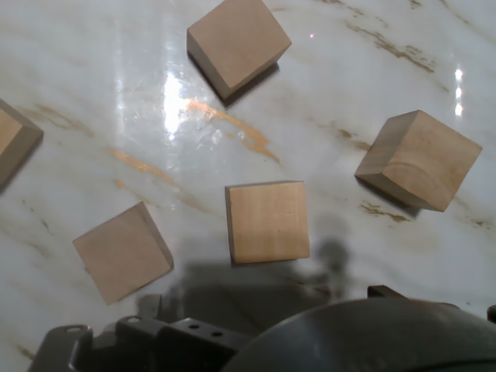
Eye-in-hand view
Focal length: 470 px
To pick up the block at x=420, y=157, how wide is it across? 7.9 cm wide.
the depth at the block at x=420, y=157? I'd say 36.5 cm.
